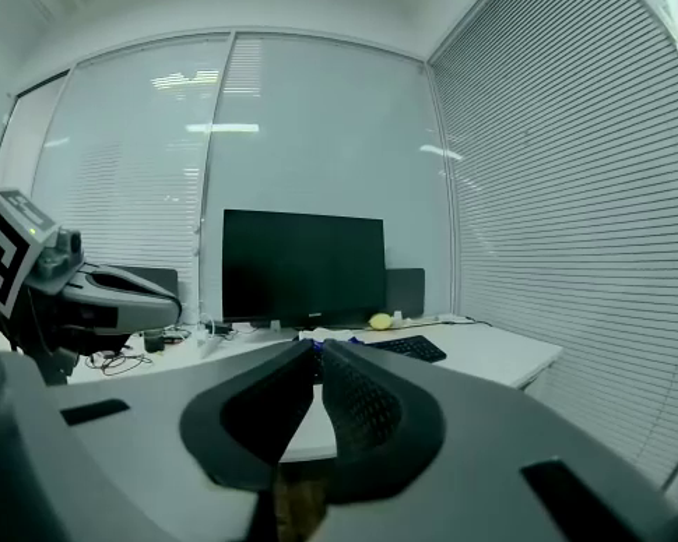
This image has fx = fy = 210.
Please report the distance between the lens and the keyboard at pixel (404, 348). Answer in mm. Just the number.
653
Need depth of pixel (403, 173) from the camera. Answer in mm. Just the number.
986
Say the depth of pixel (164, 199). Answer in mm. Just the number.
715
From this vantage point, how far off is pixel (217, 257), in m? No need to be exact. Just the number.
0.80
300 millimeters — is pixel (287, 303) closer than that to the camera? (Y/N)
N
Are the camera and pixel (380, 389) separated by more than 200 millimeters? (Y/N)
N
